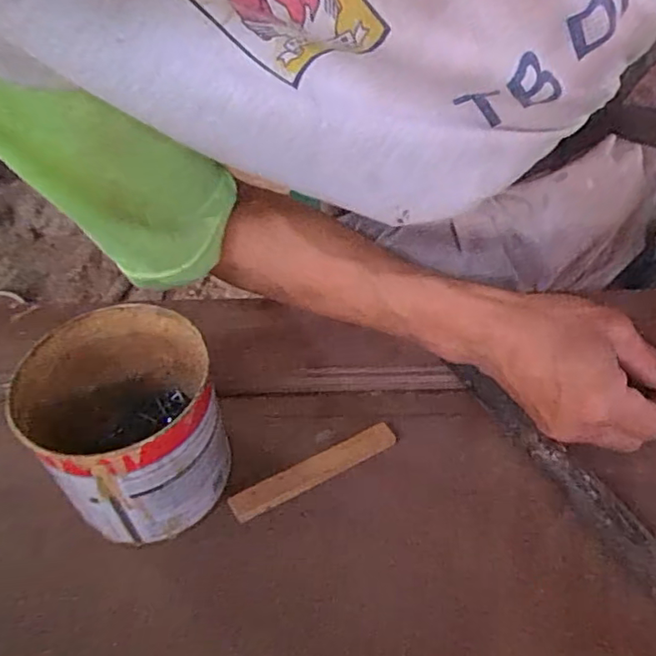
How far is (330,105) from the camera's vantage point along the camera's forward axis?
27.9 cm

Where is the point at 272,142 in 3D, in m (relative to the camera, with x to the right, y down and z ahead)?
(-0.026, -0.087, 0.277)

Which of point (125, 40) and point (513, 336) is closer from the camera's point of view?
point (125, 40)

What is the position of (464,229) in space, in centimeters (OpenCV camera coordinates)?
(9.5, -6.8, 40.8)

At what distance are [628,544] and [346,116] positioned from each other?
11.21 inches

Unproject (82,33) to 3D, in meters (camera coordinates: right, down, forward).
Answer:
(-0.093, -0.111, 0.224)

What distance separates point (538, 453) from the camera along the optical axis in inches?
14.39

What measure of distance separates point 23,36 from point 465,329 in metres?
0.255

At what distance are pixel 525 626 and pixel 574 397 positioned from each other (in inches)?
5.38

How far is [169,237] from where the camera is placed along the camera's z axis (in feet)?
1.161

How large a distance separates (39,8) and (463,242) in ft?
0.940

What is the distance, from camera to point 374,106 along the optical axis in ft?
0.943

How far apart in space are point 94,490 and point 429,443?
0.214m

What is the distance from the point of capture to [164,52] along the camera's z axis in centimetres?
24.0

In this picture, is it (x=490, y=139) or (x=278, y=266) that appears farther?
(x=278, y=266)

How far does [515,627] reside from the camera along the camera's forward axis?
33.1 centimetres

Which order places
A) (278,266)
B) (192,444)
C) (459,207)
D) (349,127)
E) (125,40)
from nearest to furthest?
1. (125,40)
2. (349,127)
3. (192,444)
4. (459,207)
5. (278,266)

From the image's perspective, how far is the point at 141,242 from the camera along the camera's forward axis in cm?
34.6

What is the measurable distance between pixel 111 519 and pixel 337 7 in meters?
0.288

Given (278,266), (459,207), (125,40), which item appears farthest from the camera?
(278,266)

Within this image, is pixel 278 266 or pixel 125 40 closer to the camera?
pixel 125 40

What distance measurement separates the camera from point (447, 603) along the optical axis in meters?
0.343

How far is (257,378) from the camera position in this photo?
424mm
